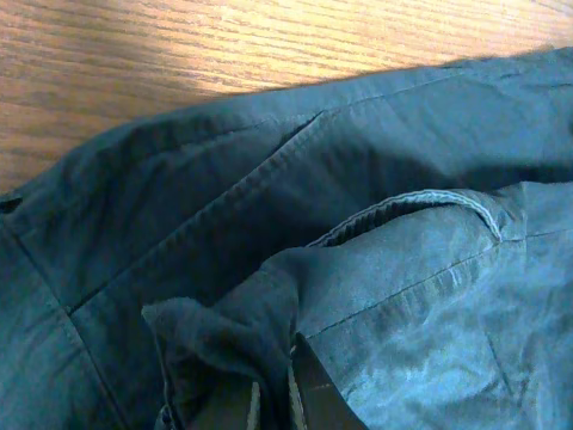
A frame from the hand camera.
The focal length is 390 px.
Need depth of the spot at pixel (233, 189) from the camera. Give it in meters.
0.194
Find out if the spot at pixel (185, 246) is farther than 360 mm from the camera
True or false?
false
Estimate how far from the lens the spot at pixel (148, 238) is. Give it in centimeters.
17.4
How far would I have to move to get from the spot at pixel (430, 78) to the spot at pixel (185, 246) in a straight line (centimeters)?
20.4
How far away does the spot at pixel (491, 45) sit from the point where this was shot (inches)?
12.5
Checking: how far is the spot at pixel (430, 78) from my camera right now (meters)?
0.271
